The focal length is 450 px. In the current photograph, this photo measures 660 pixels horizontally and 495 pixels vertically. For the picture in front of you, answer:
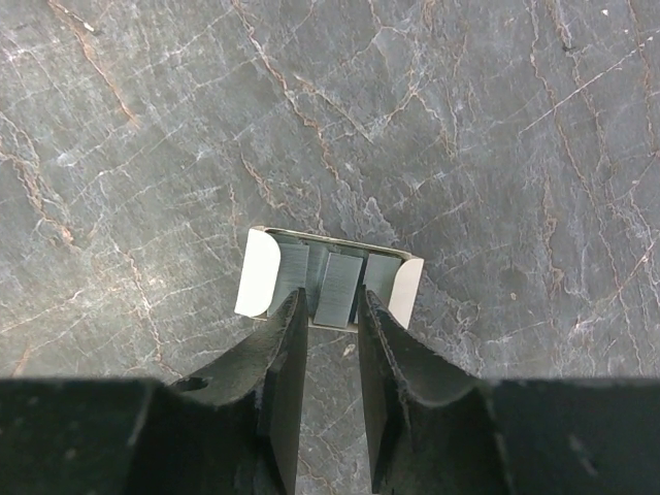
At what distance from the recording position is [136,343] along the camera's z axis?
0.159 metres

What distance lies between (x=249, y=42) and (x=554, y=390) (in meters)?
0.147

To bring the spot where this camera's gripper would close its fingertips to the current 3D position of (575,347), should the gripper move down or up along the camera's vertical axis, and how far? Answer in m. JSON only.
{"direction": "down", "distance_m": 0.028}

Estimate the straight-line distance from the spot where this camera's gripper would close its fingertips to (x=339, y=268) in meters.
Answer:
0.011

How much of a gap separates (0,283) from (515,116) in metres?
0.194

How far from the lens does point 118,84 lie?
143 mm

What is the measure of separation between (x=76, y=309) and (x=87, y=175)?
0.151 feet

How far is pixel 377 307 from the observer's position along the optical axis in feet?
0.399

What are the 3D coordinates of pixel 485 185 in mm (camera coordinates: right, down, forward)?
(62, -25, 177)

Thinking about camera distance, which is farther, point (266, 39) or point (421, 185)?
point (421, 185)

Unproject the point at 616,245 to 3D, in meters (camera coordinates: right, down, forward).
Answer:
(0.128, -0.001, 0.196)

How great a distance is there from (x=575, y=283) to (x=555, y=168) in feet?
0.172

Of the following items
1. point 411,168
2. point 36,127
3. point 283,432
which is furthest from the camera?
point 411,168

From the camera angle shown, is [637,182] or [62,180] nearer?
[62,180]

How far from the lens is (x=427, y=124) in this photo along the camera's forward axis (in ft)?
0.548

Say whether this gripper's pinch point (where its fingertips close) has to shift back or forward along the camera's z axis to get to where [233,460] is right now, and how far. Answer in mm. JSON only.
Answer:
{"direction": "back", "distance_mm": 94}

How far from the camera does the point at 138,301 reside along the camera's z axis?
157mm

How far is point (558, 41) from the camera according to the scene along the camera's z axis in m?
0.172

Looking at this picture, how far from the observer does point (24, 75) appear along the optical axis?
13.7cm

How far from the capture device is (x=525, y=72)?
17.1cm

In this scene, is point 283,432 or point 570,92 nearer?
point 283,432

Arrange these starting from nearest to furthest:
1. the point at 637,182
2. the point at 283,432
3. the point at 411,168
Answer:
the point at 283,432 < the point at 411,168 < the point at 637,182

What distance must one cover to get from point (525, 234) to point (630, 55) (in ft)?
0.279

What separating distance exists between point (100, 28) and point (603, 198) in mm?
202

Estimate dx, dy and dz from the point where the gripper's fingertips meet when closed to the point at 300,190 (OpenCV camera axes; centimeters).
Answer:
(-1.1, -3.8, 1.2)

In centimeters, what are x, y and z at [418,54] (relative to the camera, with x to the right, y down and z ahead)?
(3.2, -7.0, 16.2)

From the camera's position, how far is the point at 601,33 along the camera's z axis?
0.175 m
